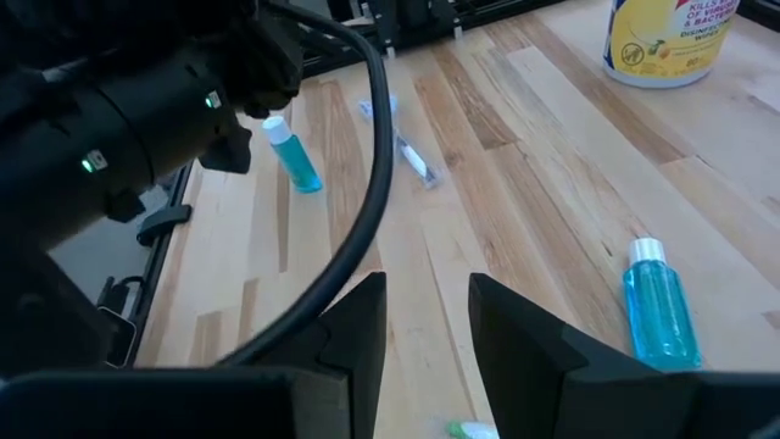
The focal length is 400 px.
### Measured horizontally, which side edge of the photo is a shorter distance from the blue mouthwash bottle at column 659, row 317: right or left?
Right.

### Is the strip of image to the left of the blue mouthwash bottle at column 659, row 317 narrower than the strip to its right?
No.

